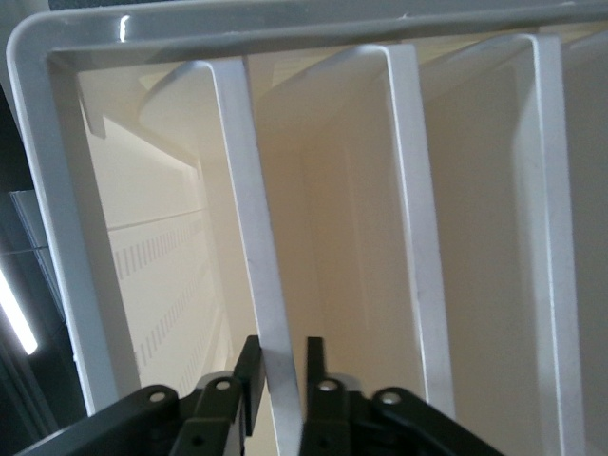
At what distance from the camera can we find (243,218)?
13.5 centimetres

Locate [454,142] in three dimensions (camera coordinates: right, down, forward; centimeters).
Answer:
(9.2, -5.6, 22.9)

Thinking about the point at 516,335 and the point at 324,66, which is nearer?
the point at 324,66

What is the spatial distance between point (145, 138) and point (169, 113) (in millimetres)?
54

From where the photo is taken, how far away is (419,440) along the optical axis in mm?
93

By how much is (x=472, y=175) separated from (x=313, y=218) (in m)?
0.246

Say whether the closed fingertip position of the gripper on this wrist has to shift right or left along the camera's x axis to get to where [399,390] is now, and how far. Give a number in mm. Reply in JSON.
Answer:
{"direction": "right", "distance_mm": 39}

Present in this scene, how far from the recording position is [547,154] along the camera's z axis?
0.162 m

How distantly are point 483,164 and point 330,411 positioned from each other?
165 millimetres

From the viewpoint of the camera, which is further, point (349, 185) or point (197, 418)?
point (349, 185)

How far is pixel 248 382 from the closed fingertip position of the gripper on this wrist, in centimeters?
4.2

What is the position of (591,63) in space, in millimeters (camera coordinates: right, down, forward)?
(149, -88, 191)

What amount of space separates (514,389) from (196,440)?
0.193 meters

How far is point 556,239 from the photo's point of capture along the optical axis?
16.5 cm

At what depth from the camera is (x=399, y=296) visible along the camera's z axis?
18.1 centimetres

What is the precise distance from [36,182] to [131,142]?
0.330 ft

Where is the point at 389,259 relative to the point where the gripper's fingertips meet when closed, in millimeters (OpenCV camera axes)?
(52, -48, 21)

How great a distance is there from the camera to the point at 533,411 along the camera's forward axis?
0.194m

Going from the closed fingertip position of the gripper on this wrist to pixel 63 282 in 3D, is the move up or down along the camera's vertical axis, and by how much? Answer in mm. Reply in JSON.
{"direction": "up", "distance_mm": 45}

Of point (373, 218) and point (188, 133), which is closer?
point (373, 218)

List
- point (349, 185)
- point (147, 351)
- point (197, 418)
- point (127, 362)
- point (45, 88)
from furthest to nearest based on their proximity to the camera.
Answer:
point (349, 185) → point (147, 351) → point (127, 362) → point (45, 88) → point (197, 418)

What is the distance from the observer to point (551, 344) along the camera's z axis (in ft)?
0.568

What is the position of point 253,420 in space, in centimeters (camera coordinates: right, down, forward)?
(-1.9, 6.7, 13.0)

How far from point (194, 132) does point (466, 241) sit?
19.9 cm

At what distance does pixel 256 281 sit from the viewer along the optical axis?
138 millimetres

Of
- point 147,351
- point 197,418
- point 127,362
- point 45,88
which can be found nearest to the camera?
point 197,418

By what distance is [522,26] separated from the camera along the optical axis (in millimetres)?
153
